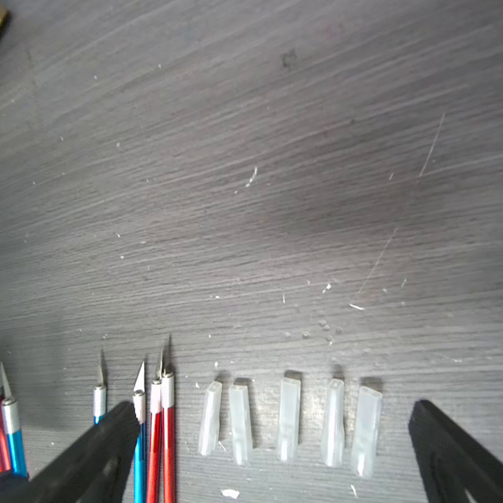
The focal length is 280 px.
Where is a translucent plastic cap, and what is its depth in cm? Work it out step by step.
Location: (370, 399)
Edges: (360, 476), (371, 389)
Apparent size = √((371 − 360)² + (476 − 389)²) = 88 px
True size ≈ 4.9 cm
Depth = focal length × true size ÷ apparent size = 280 × 4.9 ÷ 88 = 15.6 cm
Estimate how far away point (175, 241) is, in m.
0.19
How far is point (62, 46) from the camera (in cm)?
20.2
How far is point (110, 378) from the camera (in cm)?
21.8
